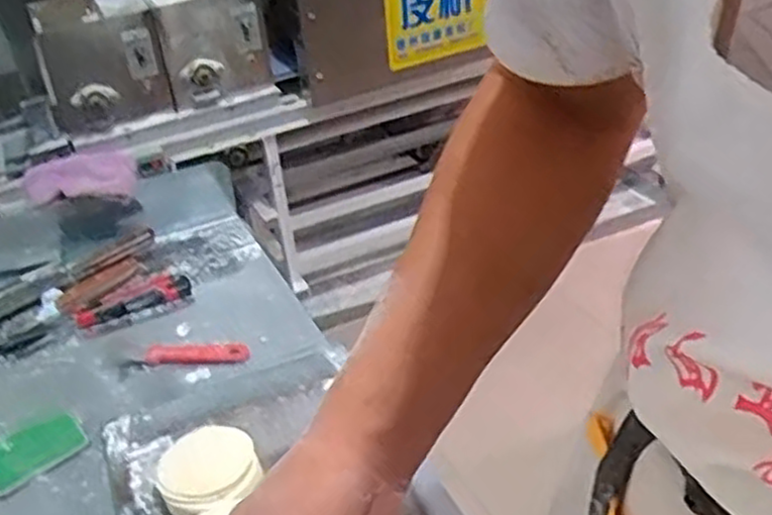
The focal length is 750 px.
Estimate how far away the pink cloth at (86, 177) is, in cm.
100.6
